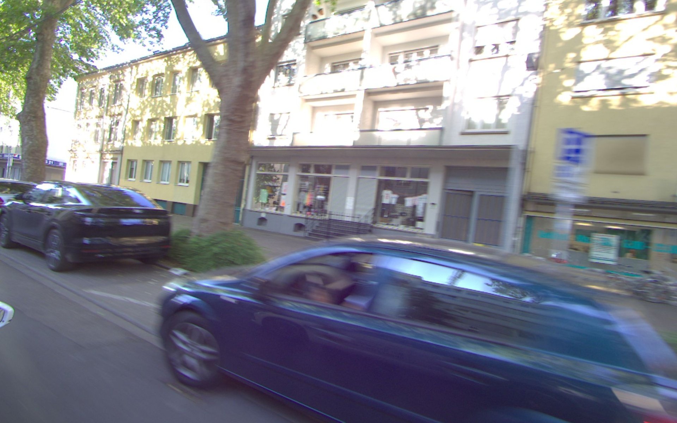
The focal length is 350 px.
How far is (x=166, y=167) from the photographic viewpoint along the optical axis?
2799cm

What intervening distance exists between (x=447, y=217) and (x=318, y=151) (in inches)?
282

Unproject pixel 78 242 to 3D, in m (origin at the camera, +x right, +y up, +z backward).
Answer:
(-4.36, -0.34, -5.81)

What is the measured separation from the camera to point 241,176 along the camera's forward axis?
8.32m

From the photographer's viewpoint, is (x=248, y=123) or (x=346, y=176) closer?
(x=248, y=123)

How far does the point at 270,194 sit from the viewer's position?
72.1 feet

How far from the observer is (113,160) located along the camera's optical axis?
3258 centimetres

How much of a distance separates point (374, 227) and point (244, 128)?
10074mm

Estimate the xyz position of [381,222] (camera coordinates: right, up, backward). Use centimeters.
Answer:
(208, -10, -1743)

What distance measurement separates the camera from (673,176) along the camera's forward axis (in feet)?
38.1

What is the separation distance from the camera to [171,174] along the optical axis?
2709 centimetres

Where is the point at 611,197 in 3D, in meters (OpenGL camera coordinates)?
(9.66, 0.80, -12.39)

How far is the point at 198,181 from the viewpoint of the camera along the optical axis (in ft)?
83.6

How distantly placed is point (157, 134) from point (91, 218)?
26018 millimetres

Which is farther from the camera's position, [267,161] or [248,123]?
[267,161]

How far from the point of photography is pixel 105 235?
19.7 ft

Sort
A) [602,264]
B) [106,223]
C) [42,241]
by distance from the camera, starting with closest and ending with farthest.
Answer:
[106,223], [42,241], [602,264]

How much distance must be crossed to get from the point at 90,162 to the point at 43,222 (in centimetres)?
3563

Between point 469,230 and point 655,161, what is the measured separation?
21.5 ft

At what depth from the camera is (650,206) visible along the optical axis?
11.1 meters

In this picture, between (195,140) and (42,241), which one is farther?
(195,140)

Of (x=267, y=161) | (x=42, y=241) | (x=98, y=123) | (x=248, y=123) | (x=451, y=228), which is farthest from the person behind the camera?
(x=98, y=123)

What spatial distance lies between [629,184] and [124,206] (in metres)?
15.3
